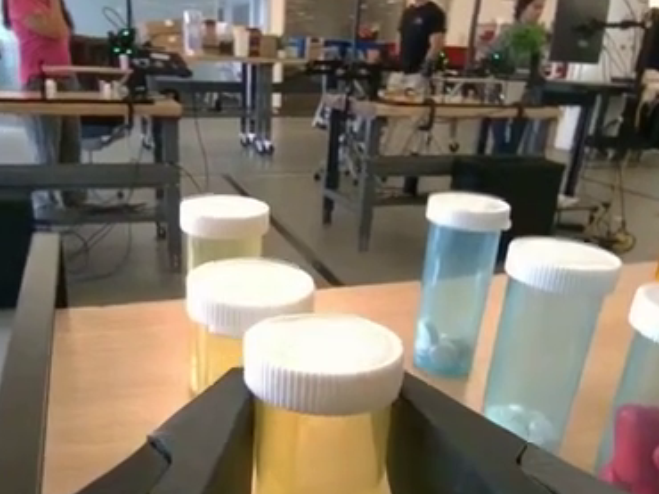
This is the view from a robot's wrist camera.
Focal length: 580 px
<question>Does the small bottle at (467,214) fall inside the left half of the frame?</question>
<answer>no</answer>
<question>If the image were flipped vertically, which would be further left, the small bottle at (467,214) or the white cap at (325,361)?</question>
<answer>the white cap</answer>
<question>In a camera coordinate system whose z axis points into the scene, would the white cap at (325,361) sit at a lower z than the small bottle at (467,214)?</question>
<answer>yes</answer>
